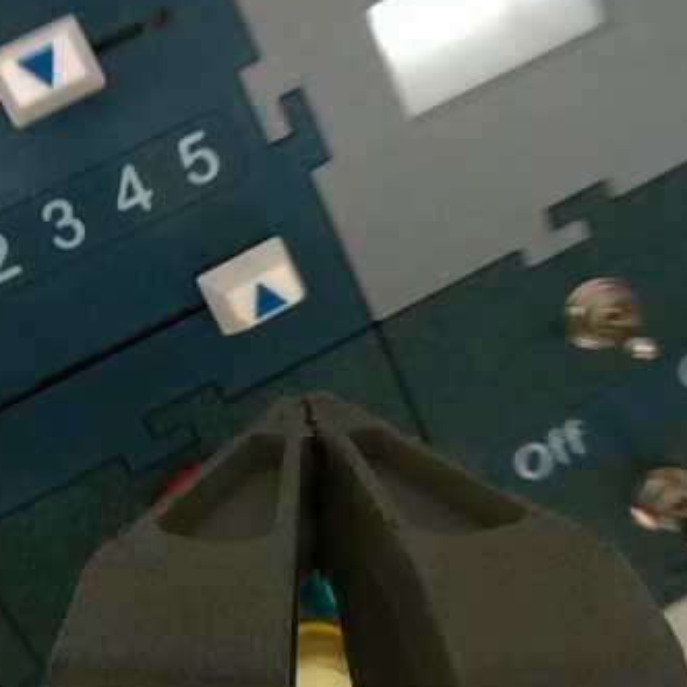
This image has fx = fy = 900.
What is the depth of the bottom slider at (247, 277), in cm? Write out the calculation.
Real size ≈ 1.5 cm
Edge pixels: (236, 254), (268, 319)
Size in the image = √((268 − 236)² + (319 − 254)²) = 72 px
Depth = focal length × real size / size in the image = 900 × 1.5 / 72 = 18.8 cm
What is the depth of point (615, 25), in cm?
19.4
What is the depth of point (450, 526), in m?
0.09
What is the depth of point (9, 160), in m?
0.17
